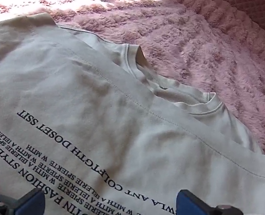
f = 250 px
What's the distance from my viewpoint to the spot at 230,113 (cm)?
43.7 centimetres

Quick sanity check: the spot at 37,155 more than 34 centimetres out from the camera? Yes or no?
no

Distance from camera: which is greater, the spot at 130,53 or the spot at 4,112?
the spot at 130,53

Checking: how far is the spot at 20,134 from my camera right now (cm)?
21.1 centimetres

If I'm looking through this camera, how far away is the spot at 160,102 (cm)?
36.6 centimetres

